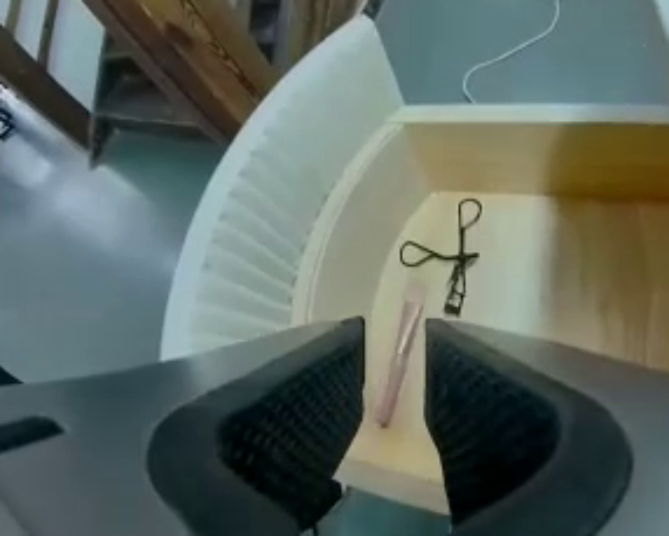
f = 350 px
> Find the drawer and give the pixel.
263,195
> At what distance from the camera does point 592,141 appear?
18.9 centimetres
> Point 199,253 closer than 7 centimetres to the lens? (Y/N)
N
